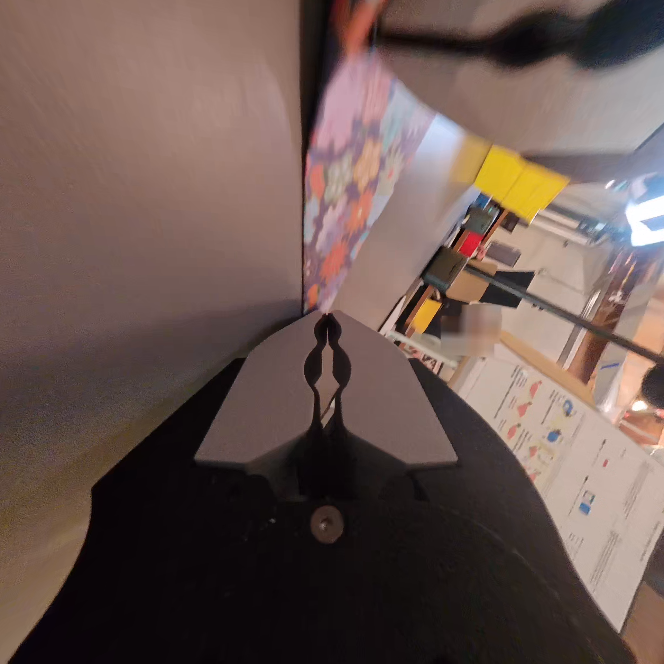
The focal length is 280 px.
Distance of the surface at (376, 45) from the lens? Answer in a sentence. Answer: The surface at (376, 45) is at a depth of 68 mm.
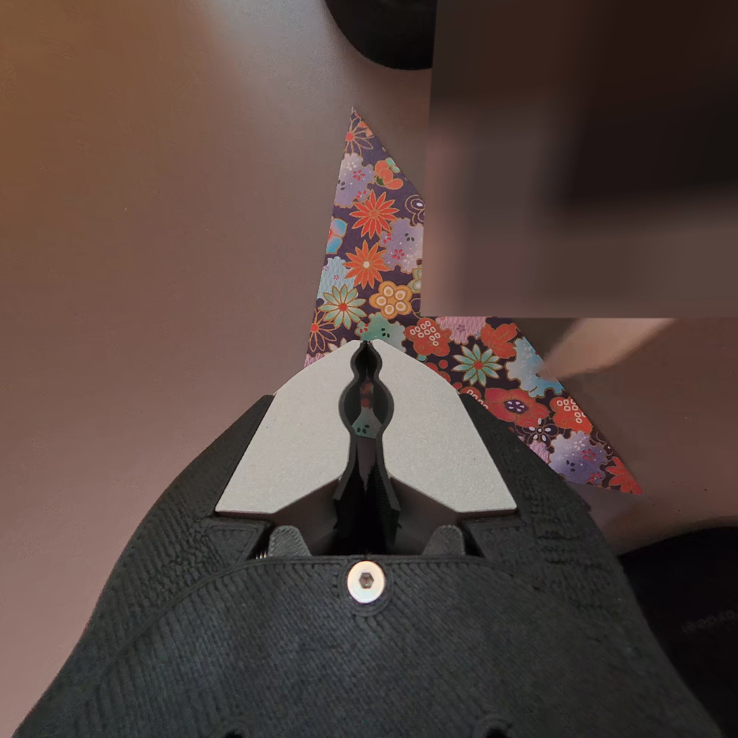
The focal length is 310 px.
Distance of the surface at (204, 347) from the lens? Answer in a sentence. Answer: The surface at (204, 347) is at a depth of 152 mm.
